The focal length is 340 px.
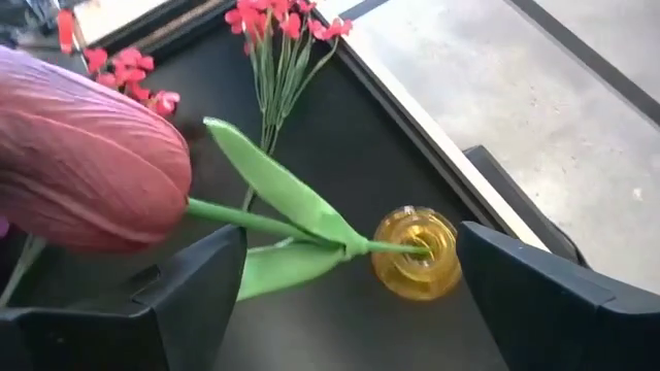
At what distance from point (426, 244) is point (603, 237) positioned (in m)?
1.174

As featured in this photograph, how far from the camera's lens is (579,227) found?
1.101 metres

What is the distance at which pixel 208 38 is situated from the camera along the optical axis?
1.538ft

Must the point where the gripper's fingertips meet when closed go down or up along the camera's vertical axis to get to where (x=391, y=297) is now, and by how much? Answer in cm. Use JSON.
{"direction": "down", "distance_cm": 9.6}

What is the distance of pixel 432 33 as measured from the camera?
1.410 m

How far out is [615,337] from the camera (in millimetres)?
56

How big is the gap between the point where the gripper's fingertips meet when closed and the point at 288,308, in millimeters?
262

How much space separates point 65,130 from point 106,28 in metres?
0.538

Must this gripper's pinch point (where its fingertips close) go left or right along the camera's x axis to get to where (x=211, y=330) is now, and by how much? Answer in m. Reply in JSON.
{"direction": "left", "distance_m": 0.039}

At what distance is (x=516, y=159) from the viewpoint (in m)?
1.197

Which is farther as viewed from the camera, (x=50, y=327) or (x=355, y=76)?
(x=355, y=76)

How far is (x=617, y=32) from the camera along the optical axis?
1323 millimetres

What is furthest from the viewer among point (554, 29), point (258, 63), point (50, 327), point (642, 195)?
point (554, 29)

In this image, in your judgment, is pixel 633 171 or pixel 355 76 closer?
pixel 355 76

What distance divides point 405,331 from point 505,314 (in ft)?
0.878

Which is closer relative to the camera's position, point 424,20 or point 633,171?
point 633,171

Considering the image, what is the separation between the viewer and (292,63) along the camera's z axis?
16.16 inches

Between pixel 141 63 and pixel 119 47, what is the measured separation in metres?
0.074

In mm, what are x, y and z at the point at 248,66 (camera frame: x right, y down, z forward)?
(-107, -156, 445)

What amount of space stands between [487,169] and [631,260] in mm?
775

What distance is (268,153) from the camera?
399 mm

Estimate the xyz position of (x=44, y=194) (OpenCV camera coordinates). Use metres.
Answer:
(-0.055, 0.002, 0.065)

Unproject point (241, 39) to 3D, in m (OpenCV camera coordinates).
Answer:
(-0.120, -0.199, 0.462)

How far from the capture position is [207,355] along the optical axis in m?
0.080

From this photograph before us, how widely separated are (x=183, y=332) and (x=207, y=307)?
11 mm

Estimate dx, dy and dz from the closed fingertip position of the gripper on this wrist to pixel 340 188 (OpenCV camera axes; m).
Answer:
(0.004, -0.013, 0.268)

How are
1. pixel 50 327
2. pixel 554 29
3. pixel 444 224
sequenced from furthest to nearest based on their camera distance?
pixel 554 29 → pixel 444 224 → pixel 50 327
